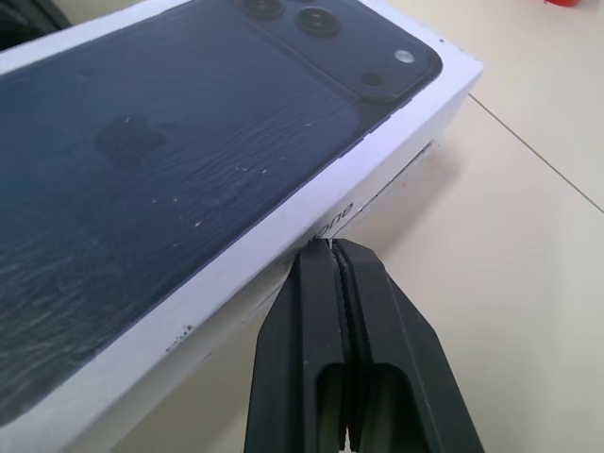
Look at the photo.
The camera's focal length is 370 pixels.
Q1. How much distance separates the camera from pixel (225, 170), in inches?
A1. 3.5 inches

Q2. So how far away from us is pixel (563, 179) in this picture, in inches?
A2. 8.4 inches

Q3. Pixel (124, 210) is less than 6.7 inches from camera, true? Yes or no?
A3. yes

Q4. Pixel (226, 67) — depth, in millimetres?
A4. 108 millimetres

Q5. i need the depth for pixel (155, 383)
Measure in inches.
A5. 3.1 inches

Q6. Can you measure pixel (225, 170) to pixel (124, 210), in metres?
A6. 0.025 metres

